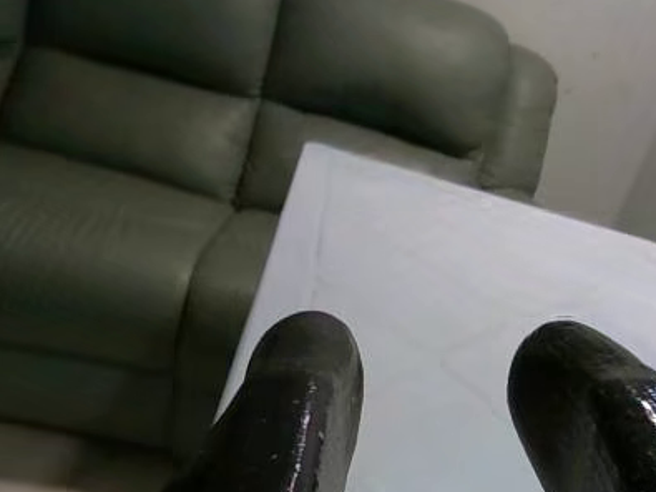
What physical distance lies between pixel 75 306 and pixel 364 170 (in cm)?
50.9

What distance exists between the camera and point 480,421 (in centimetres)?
31.5

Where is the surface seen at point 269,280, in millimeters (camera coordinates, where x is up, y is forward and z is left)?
(-21, 410, 33)

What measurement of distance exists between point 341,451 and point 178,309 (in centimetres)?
95.3

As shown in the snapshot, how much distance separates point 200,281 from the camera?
3.348 feet

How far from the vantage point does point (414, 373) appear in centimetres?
34.4

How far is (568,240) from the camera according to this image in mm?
726

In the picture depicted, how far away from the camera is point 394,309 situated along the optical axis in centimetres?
41.5

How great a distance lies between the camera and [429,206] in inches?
26.93

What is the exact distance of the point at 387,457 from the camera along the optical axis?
268mm

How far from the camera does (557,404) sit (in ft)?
0.276

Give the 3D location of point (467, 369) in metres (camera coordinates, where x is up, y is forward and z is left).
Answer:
(-0.068, 0.365, -0.078)

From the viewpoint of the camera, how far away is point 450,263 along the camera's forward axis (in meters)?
0.537

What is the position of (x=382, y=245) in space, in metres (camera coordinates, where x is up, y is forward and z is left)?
(0.001, 0.531, -0.045)

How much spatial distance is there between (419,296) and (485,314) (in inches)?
1.88
